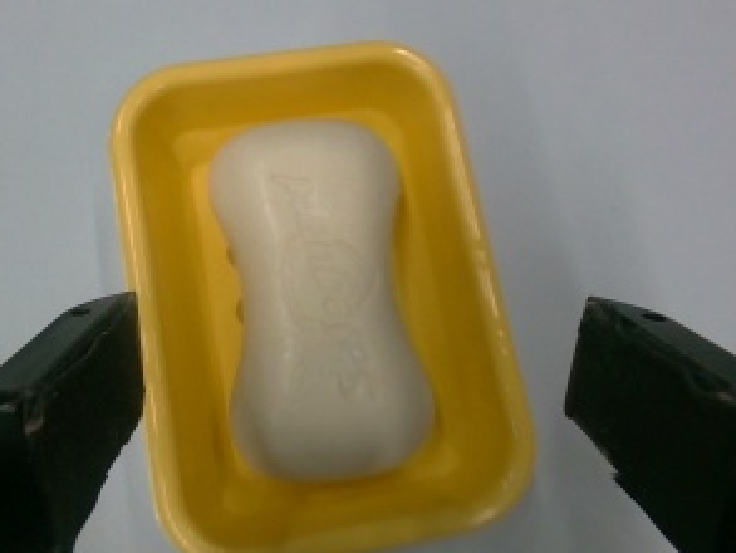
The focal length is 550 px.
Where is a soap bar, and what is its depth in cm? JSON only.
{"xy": [332, 408], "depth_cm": 12.6}
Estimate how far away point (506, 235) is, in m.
0.181
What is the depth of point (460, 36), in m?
0.192
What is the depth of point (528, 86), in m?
0.191
